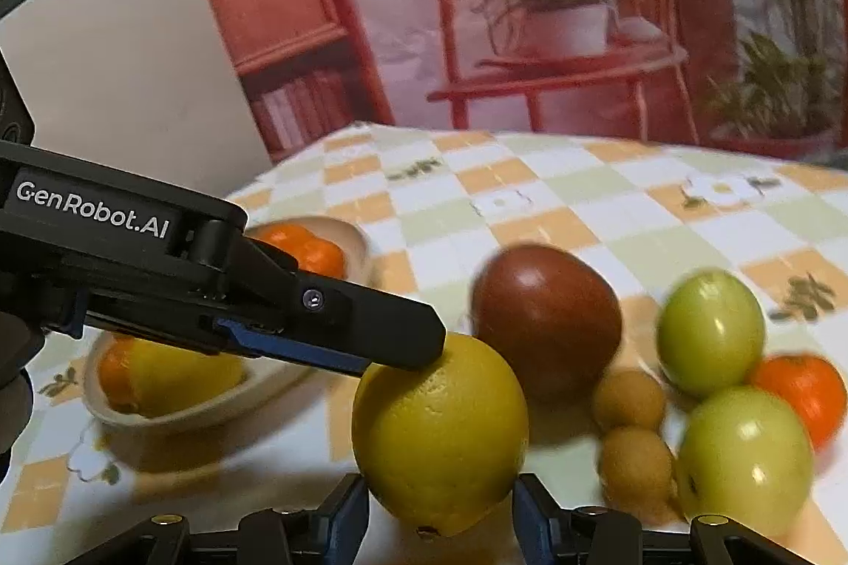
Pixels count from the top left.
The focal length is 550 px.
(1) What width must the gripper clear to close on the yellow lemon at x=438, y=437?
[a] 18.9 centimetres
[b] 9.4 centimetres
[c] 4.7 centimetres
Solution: [c]
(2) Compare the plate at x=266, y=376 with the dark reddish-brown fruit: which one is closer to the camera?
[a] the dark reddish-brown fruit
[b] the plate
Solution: [a]
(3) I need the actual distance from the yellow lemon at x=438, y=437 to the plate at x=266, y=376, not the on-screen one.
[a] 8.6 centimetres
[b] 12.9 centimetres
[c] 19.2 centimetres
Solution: [b]
